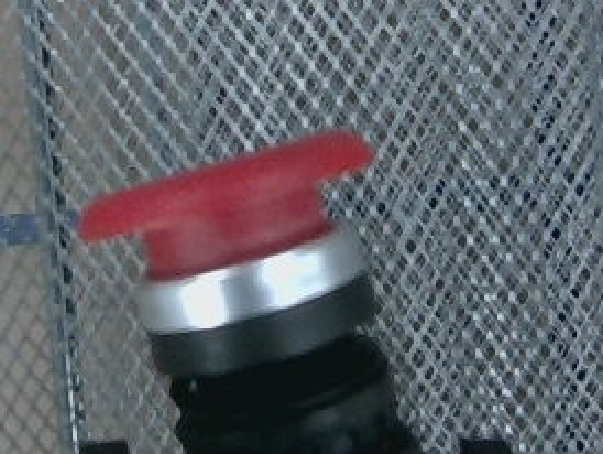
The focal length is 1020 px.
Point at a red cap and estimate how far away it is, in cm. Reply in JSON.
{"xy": [251, 206], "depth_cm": 17.7}
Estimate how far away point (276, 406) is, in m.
0.177
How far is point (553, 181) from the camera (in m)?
0.255
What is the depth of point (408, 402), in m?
0.262
